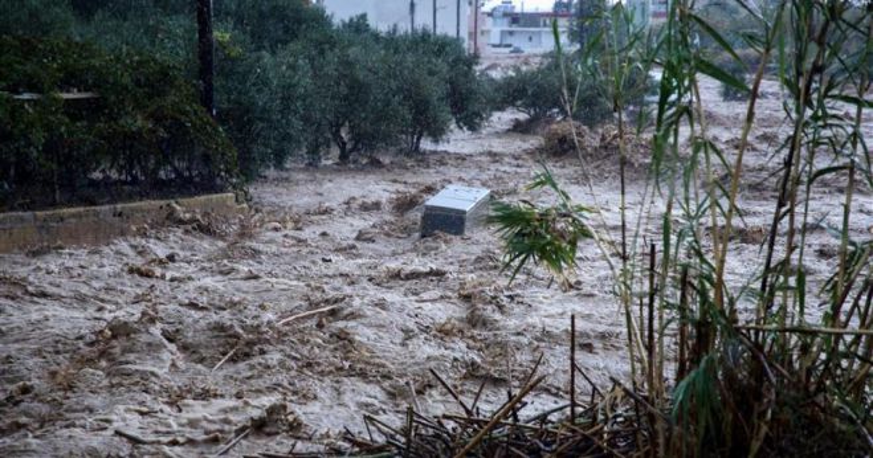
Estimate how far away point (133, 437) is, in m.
4.67
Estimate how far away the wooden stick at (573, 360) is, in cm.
352.3
